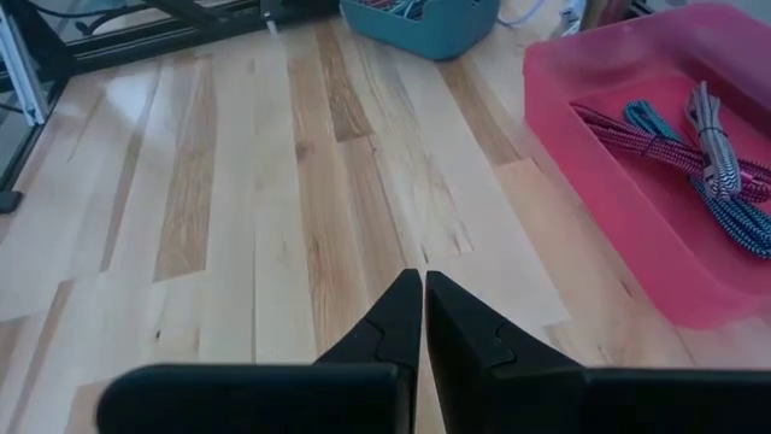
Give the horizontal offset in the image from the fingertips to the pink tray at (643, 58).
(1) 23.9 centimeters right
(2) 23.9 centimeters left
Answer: 1
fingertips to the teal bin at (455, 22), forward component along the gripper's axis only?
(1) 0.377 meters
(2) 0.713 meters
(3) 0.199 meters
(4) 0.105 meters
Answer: 1
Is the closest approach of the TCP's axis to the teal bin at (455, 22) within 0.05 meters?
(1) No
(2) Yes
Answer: 1
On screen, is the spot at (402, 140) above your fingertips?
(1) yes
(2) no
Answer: 1
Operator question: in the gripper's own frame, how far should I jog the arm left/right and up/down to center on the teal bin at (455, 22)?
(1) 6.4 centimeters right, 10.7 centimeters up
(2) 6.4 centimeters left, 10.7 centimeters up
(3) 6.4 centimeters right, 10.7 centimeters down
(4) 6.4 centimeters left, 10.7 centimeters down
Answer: 1
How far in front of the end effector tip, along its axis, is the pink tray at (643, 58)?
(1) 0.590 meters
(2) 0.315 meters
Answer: 2
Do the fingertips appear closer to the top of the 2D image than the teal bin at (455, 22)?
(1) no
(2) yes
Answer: 1
